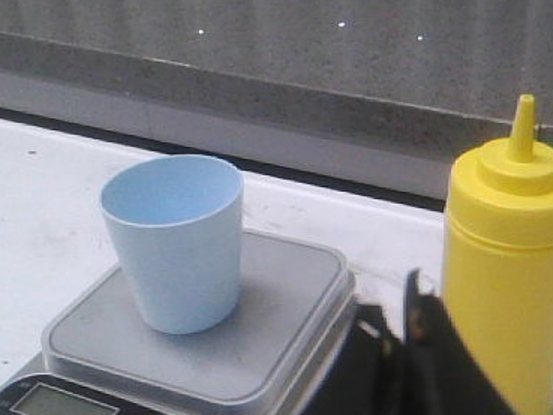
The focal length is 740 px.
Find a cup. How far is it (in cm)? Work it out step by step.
Location: (170, 207)
Opposite edges: (171, 156), (171, 333)
Span in the image = 333 - 156 = 177 px
Actual span ≈ 10.0 cm
Distance from the camera = focal length × actual span / span in the image = 740 × 10.0 / 177 = 41.8 cm
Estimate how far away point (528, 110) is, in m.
0.317
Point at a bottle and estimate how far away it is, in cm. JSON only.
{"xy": [516, 204], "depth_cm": 30.9}
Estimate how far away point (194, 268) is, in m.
0.390
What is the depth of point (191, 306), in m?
0.406
